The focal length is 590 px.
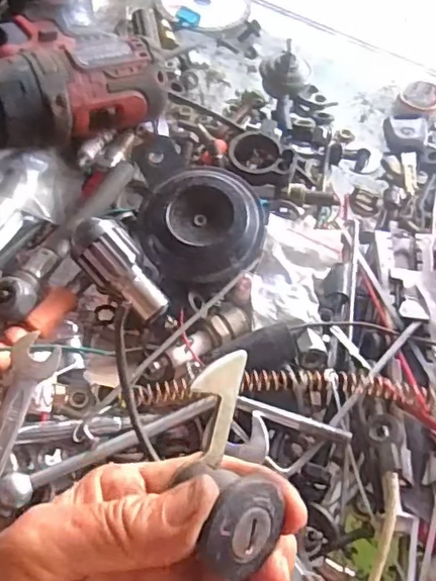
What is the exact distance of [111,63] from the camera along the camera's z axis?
1.072 ft

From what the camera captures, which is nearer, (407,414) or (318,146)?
(407,414)

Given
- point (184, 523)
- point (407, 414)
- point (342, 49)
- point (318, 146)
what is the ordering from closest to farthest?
1. point (184, 523)
2. point (407, 414)
3. point (318, 146)
4. point (342, 49)

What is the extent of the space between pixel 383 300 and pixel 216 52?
0.232 meters

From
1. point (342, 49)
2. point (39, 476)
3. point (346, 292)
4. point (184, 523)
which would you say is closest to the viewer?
point (184, 523)

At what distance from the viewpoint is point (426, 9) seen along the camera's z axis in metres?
2.205

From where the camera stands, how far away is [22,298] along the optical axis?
0.975 feet

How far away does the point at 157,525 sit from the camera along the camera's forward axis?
0.177m

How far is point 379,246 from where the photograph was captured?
350 mm

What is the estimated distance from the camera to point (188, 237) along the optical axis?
315mm

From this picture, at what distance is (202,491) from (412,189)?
27.1 cm

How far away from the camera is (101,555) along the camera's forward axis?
0.584ft

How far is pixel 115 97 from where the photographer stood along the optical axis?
331 mm

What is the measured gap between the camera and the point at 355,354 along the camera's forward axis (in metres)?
0.311

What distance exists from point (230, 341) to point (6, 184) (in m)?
0.153

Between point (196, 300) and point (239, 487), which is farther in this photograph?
point (196, 300)

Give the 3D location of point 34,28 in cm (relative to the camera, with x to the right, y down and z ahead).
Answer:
(-11.0, -15.8, 34.3)

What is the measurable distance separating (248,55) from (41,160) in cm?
18.9

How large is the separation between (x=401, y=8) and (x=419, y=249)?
2205 millimetres

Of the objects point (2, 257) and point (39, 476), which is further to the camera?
point (2, 257)

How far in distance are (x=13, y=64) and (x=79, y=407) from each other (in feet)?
0.602

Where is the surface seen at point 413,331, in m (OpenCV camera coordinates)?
(0.101, 0.021, 0.315)

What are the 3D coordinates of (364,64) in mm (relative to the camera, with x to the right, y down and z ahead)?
(114, -177, 453)
